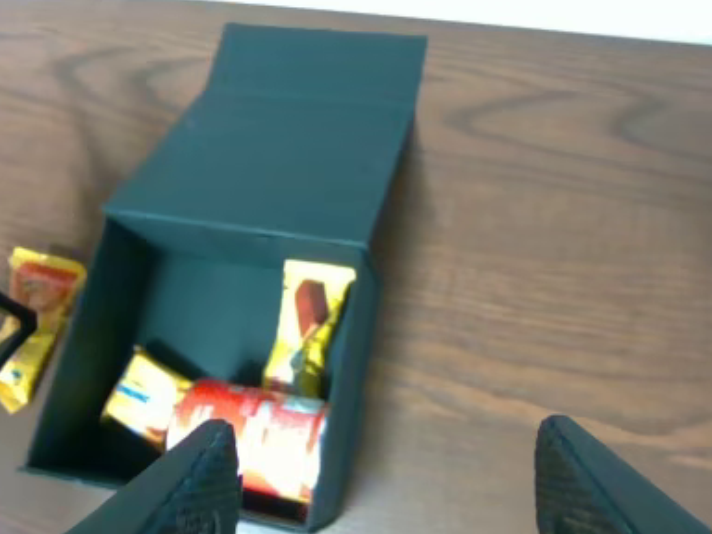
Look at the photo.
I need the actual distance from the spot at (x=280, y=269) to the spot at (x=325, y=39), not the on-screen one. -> Approx. 229 millimetres
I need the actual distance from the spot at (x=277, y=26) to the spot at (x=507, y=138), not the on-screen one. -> Approx. 250 millimetres
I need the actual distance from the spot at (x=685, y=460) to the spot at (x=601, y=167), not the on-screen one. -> Approx. 227 millimetres
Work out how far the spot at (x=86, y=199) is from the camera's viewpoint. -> Approx. 548 millimetres
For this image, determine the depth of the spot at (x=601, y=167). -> Approx. 480 millimetres
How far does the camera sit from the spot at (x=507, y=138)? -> Approx. 501 millimetres
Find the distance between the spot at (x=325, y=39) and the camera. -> Approx. 562 millimetres
